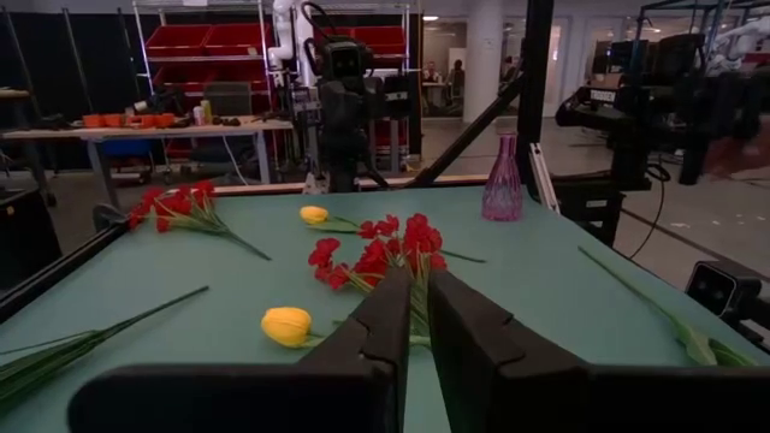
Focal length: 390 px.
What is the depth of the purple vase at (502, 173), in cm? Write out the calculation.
True size ≈ 14.4 cm
Endpoints: (502, 135), (502, 220)
Size in pixels = 220 - 135 = 85 px
Distance from the camera = focal length * true size / size in pixels = 390 * 14.4 / 85 = 66.1 cm
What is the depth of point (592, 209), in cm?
81.6
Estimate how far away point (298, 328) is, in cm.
35.7
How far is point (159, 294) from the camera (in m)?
0.460
